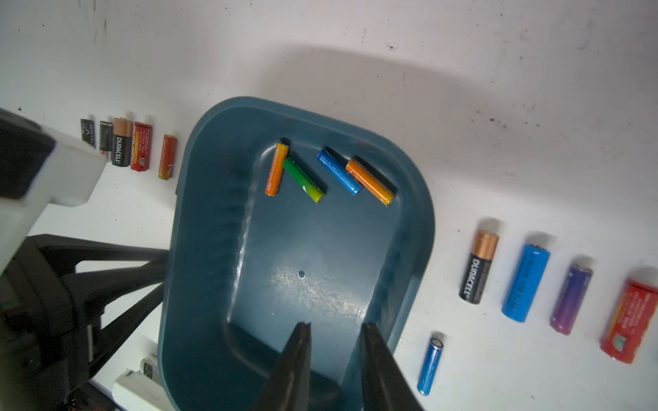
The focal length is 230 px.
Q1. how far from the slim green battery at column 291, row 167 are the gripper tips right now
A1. 13 centimeters

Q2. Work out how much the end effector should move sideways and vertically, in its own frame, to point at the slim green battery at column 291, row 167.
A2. Left 3 centimeters, up 3 centimeters

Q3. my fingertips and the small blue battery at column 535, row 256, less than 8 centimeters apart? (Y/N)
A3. N

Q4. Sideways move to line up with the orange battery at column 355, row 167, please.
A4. Right 2 centimeters

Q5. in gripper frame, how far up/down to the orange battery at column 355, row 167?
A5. Up 3 centimeters

